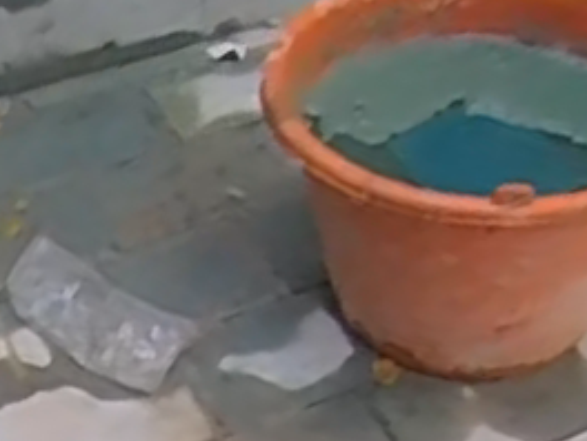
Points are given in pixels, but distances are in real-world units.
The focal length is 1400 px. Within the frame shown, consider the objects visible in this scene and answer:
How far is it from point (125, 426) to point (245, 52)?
17.64 inches

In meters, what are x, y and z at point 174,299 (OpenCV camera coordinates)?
(-0.086, 0.057, 1.006)

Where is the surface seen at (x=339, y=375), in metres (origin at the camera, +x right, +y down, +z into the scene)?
(0.032, 0.107, 0.969)

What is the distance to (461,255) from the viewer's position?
0.853 metres

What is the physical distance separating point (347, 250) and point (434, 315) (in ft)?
0.240

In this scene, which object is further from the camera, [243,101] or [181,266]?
[243,101]

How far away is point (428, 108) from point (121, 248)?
9.96 inches

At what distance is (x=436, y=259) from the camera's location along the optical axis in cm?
86.7

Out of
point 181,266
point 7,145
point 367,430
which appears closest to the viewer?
point 367,430

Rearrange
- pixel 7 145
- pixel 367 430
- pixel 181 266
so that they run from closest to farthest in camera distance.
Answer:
1. pixel 367 430
2. pixel 181 266
3. pixel 7 145

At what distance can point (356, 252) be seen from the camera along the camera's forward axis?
902 mm

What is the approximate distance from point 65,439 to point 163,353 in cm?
9.2

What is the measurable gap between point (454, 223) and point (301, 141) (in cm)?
10.4

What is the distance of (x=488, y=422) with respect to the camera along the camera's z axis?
36.60 inches

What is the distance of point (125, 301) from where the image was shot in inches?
39.00

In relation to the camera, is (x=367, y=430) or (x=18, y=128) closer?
(x=367, y=430)

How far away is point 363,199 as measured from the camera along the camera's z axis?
841 mm

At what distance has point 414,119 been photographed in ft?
3.137

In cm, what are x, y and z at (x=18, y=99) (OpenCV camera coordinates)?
(-23.1, -10.2, 118.6)

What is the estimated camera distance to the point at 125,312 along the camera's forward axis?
38.77 inches

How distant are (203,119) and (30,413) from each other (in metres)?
0.346

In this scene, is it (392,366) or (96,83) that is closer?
(392,366)

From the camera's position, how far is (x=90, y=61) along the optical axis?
1217mm
